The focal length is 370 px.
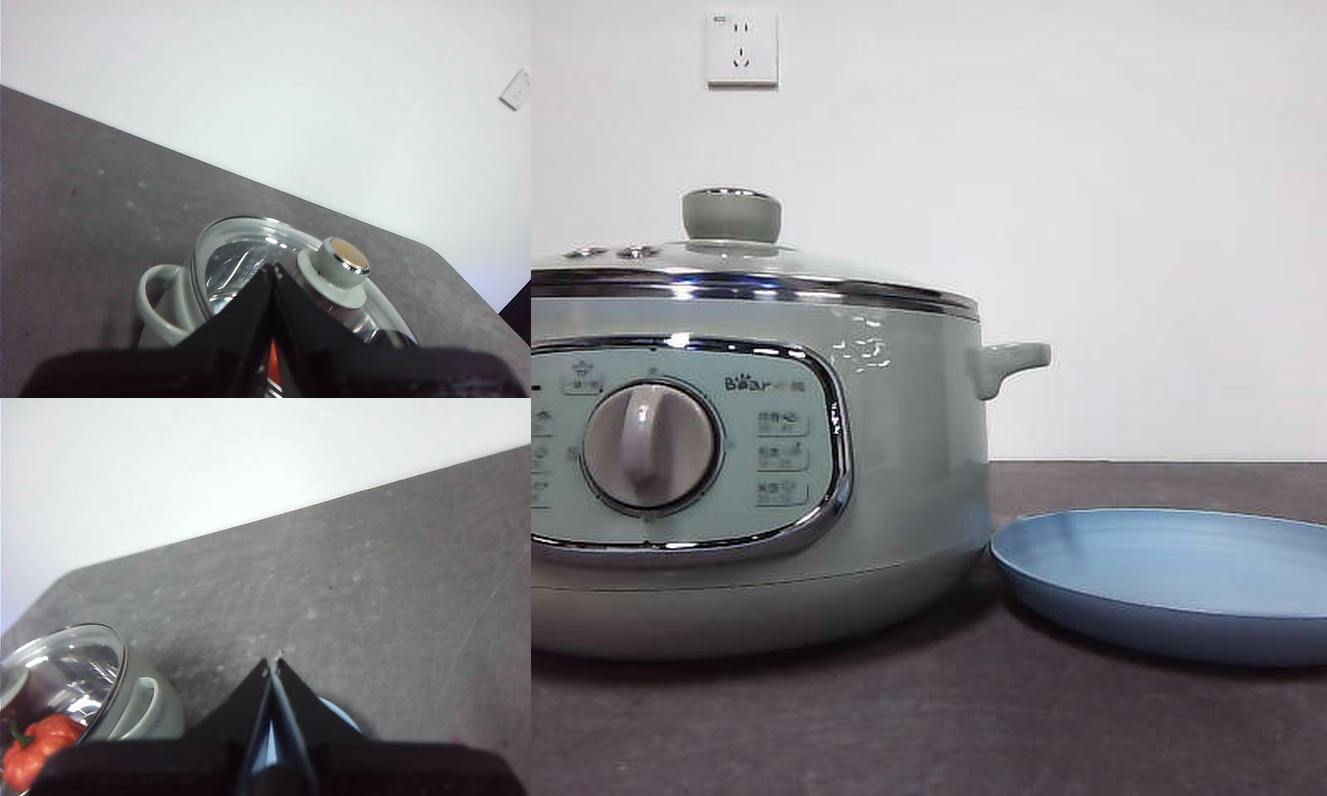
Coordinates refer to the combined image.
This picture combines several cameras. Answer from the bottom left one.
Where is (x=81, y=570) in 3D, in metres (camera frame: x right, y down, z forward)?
(-0.520, -0.070, 1.022)

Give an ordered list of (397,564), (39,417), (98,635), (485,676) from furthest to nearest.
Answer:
(39,417), (397,564), (98,635), (485,676)

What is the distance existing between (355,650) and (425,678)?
0.09 meters

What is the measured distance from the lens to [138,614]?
2.320 feet

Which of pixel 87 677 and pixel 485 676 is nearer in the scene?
pixel 485 676

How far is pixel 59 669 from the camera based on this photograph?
1.482 feet

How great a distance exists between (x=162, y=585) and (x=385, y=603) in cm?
46.8

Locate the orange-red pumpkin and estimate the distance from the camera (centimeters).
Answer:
(38, 750), 36.0 centimeters

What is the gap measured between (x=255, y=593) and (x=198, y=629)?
0.11 metres

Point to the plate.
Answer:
(341,713)

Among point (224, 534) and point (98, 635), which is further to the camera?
point (224, 534)

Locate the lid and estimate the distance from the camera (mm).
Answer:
(62,676), 455 mm

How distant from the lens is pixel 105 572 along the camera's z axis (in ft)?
3.09

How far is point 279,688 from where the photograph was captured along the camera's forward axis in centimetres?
10.4

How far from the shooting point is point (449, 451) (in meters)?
0.67

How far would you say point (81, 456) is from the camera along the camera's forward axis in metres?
0.81

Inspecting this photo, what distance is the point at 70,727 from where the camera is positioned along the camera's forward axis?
1.257 ft

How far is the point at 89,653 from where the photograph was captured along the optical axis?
1.464 feet

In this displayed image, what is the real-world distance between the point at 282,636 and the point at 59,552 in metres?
0.79

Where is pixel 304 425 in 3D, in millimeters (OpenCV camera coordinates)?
(60, -310, 684)
